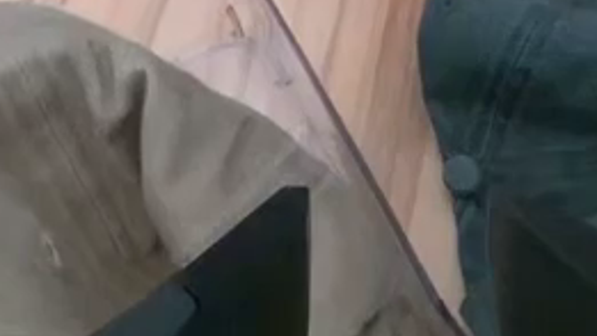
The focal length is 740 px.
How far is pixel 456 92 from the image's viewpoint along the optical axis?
11.38 inches

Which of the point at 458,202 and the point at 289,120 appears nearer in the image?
the point at 458,202

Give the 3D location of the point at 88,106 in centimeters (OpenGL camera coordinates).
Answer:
(-5.6, 1.7, -19.9)

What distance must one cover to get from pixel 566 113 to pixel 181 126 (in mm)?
147

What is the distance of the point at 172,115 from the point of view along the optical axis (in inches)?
7.69

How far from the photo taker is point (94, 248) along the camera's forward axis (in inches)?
8.11

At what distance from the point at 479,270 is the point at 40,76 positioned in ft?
0.563

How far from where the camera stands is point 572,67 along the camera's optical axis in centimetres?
25.6

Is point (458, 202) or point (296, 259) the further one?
point (458, 202)

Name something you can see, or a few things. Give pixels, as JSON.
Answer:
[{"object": "curved clear wall", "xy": [261, 21]}]

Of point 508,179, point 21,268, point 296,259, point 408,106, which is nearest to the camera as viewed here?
point 296,259

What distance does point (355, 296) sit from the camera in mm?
204

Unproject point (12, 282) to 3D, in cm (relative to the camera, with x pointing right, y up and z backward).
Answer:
(-6.5, -2.5, -17.4)

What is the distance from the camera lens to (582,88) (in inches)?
10.14

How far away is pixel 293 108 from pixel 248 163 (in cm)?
13.8

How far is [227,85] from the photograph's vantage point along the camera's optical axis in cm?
35.0

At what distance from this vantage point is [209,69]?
35.7cm

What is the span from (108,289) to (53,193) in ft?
0.099
